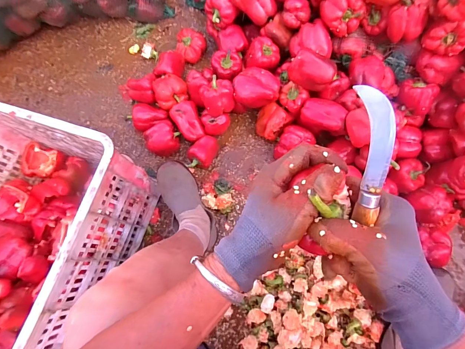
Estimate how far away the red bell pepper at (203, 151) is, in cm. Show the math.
Endpoints: (206, 135), (206, 168)
Physical span ~ 8.9 cm
Span in the image = 168 - 135 = 33 px
Focal length ~ 290 px
Depth = focal length * physical span / span in the image = 290 * 8.9 / 33 = 78.2 cm
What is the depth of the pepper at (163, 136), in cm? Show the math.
Endpoints: (143, 134), (179, 134)
Physical span ~ 9.8 cm
Span in the image = 179 - 143 = 36 px
Depth = focal length * physical span / span in the image = 290 * 9.8 / 36 = 78.9 cm
